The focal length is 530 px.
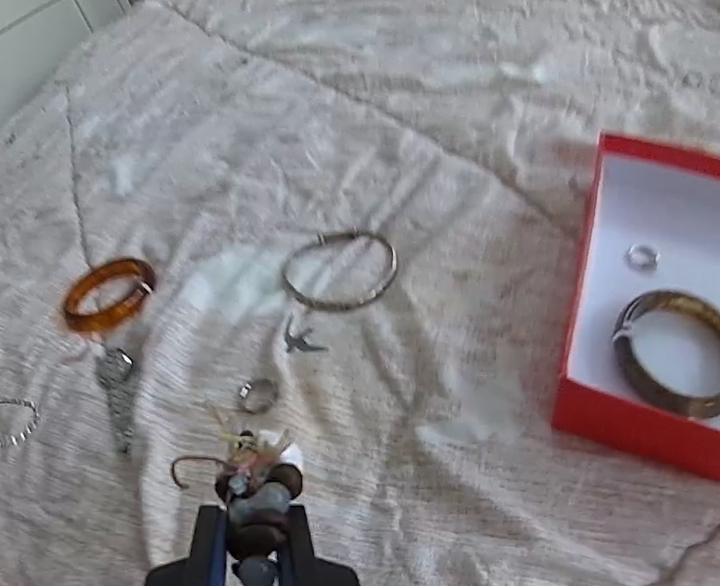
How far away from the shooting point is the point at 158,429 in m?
0.254

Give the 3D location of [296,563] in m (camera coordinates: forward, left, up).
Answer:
(0.089, 0.010, -0.050)

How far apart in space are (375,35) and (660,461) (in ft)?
1.960

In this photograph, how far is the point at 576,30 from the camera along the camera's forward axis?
55.6 centimetres

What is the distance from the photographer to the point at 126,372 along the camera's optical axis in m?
0.296

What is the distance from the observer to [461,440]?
0.732ft

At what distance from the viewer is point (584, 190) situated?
1.071 feet

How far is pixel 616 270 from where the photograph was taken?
0.280 metres

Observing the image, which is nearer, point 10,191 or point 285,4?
point 10,191

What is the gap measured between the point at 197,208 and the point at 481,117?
0.792 ft

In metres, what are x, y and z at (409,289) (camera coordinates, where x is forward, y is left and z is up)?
(0.291, -0.027, 0.002)

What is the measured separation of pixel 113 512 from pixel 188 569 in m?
0.197

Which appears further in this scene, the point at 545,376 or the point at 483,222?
the point at 483,222

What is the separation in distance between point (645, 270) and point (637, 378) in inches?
3.25

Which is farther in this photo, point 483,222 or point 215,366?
point 483,222

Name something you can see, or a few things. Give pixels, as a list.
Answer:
- dark brown bangle [682,353]

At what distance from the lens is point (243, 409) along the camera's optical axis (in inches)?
10.19

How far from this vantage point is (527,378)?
0.239m
